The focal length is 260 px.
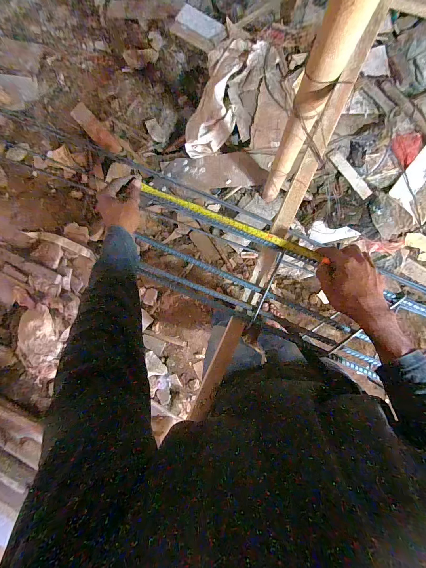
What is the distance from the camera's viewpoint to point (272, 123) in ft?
4.003

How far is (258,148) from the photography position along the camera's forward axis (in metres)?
1.272

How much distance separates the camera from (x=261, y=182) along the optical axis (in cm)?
134.0

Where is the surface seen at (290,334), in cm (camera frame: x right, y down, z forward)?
(15.6, 10.1, 52.5)

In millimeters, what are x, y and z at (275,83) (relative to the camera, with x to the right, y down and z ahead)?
(278, -894, 1158)

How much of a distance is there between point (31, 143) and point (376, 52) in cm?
181.3

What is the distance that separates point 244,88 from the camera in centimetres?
117.0

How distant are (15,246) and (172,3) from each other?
160.5 cm

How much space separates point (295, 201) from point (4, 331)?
5.622 feet

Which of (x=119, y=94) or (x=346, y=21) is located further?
(x=119, y=94)

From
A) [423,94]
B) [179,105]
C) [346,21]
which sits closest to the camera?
[346,21]

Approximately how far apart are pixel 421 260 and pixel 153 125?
1.558 meters

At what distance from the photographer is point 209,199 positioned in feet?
4.573

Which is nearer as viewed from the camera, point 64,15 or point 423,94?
point 423,94

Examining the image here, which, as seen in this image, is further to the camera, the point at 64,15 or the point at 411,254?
the point at 64,15

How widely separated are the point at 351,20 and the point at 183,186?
111.2cm

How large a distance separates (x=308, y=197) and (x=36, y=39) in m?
1.755

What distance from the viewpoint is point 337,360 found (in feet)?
1.674

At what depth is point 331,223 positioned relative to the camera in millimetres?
1247

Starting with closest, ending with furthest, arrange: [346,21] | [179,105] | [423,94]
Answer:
1. [346,21]
2. [423,94]
3. [179,105]

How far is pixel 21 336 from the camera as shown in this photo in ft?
4.675

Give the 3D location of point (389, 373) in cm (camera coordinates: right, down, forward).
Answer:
(26.1, 13.2, 38.5)

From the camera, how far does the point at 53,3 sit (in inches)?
58.25
